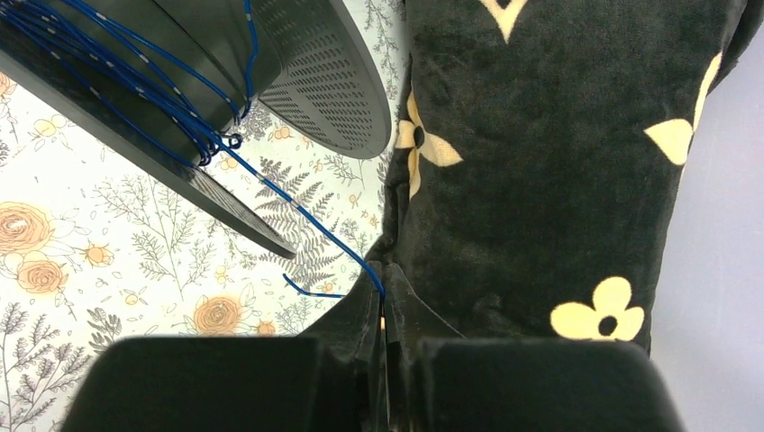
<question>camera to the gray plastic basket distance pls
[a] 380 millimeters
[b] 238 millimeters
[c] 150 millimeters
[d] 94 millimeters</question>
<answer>[c]</answer>
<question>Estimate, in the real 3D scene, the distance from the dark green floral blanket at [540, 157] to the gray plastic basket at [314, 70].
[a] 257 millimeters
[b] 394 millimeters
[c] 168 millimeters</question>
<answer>[a]</answer>
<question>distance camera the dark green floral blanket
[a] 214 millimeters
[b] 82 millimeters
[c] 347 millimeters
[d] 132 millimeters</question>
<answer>[c]</answer>
